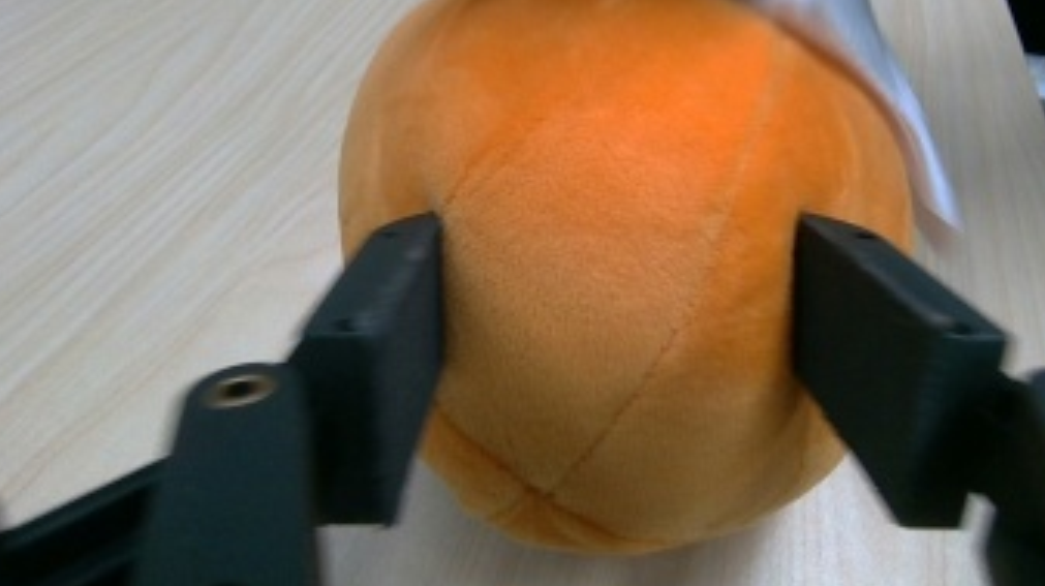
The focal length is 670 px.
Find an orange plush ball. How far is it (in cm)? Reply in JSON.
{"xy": [618, 131], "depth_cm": 8.8}
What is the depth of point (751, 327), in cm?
8.9
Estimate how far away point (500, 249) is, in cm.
8.8
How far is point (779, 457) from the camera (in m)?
0.097
